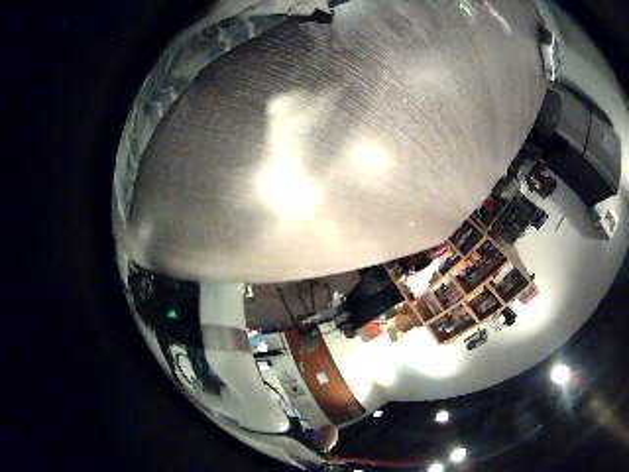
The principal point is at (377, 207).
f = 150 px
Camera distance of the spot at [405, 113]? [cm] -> 10.8 cm.
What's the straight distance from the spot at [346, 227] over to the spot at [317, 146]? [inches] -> 3.8 in.
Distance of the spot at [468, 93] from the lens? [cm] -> 12.0 cm.
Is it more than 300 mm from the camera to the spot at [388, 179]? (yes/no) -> No.
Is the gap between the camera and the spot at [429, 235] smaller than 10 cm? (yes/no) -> No.
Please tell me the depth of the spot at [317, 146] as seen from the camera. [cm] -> 9.4 cm.
